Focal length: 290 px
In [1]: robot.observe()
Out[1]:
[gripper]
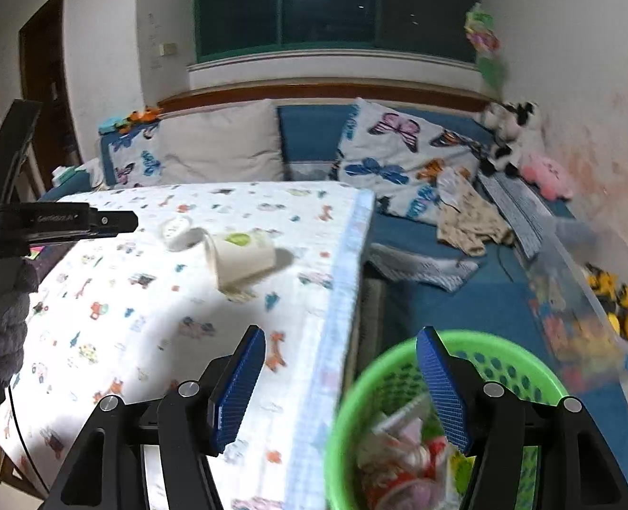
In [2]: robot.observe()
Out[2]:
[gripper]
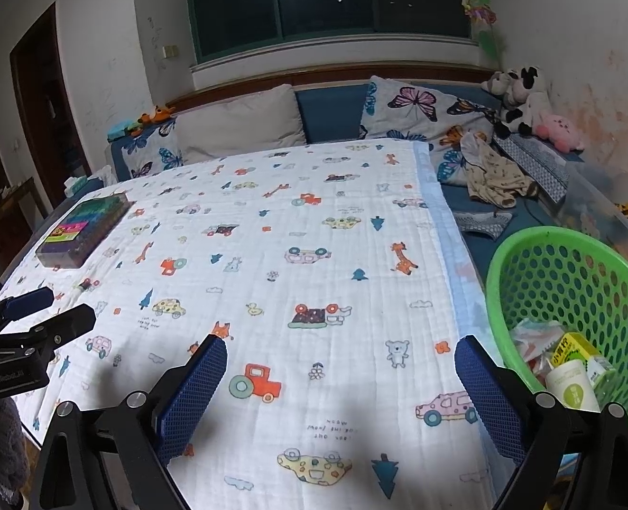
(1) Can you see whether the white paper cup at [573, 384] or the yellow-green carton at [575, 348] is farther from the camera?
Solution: It's the yellow-green carton.
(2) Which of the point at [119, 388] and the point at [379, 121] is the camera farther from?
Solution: Farther: the point at [379, 121]
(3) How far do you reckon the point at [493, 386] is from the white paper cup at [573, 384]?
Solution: Looks like 266 mm.
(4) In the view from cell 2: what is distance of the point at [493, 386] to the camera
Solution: The point at [493, 386] sits about 69 mm away.
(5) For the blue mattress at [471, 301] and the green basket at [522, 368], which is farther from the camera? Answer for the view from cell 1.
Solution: The blue mattress sits farther back.
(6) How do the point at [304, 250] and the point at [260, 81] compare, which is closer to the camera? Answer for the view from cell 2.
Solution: The point at [304, 250].
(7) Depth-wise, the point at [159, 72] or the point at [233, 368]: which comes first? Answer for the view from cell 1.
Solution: the point at [233, 368]
